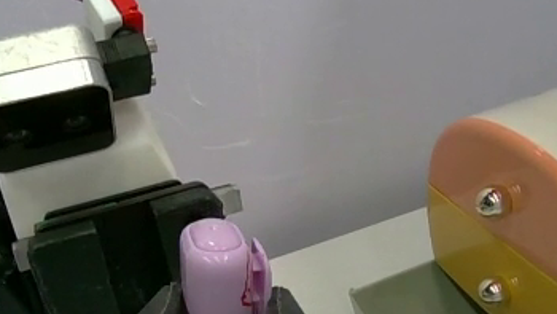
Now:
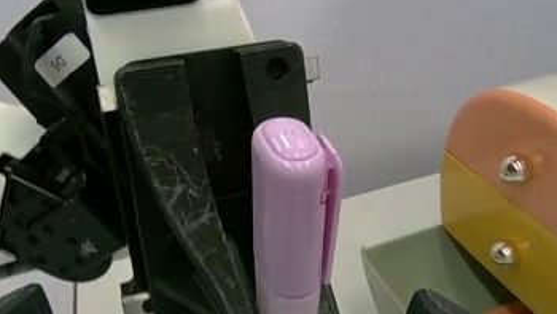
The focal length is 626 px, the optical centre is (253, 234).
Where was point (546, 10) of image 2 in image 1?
[541, 27]
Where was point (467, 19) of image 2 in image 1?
[458, 43]
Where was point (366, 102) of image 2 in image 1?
[361, 135]
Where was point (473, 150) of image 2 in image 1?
[454, 182]
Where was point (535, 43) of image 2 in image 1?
[533, 62]
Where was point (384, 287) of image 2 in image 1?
out of view
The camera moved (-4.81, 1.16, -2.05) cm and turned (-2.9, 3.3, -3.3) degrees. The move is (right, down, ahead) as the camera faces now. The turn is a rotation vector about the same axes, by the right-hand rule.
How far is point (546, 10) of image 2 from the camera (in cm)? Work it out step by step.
Match in image 1: (541, 27)
Lens distortion: small
Without the rotation = (541, 27) rotated by (2.9, -3.3, 3.3) degrees = (515, 13)
Parallax in x = 515 - 546 = -31 px
Pixels from centre = 515 - 253 = 262 px
Depth = (focal length * move right - pixels from centre * move ahead) / parallax = (626 * (-4.81) - 262 * (-2.05)) / (-31) = (-3011.06 - (-537.1)) / (-31) = -2473.96 / (-31) = 79.8 cm
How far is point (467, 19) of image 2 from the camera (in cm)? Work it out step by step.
Match in image 1: (458, 43)
Lens distortion: small
Without the rotation = (458, 43) rotated by (2.9, -3.3, 3.3) degrees = (433, 23)
Parallax in x = 433 - 467 = -34 px
Pixels from centre = 433 - 253 = 180 px
Depth = (focal length * move right - pixels from centre * move ahead) / parallax = (626 * (-4.81) - 180 * (-2.05)) / (-34) = (-3011.06 - (-369)) / (-34) = -2642.06 / (-34) = 77.7 cm
